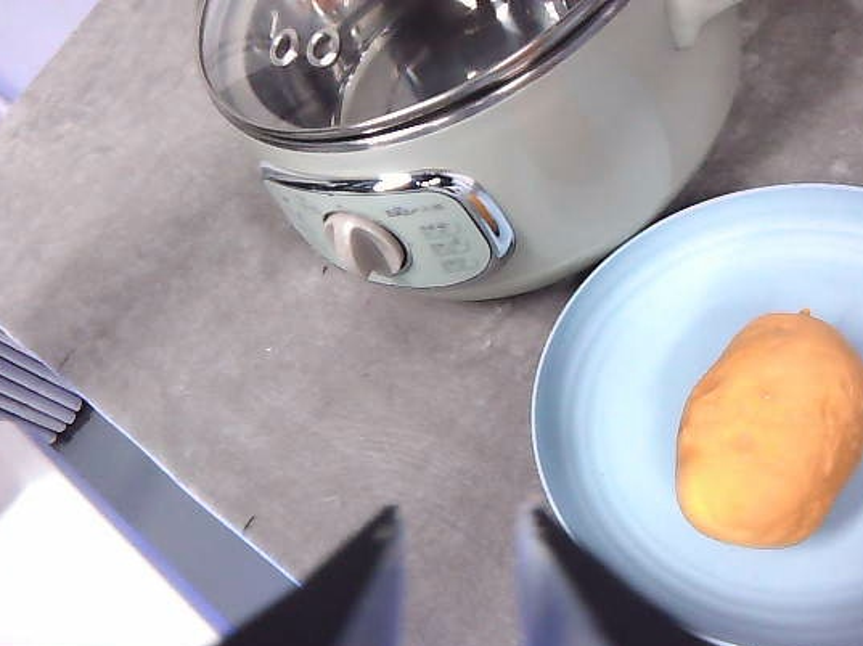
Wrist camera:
Prompt: Copying the photo's arrangement of the potato and the steamer onto a shelf, which side would the steamer occupy, right or left?
1. right 2. left
Response: 2. left

Prompt: If the camera were centred on the steamer and should pan to centre the potato, which pan direction would be an error, left or right?
1. left 2. right
Response: 1. left

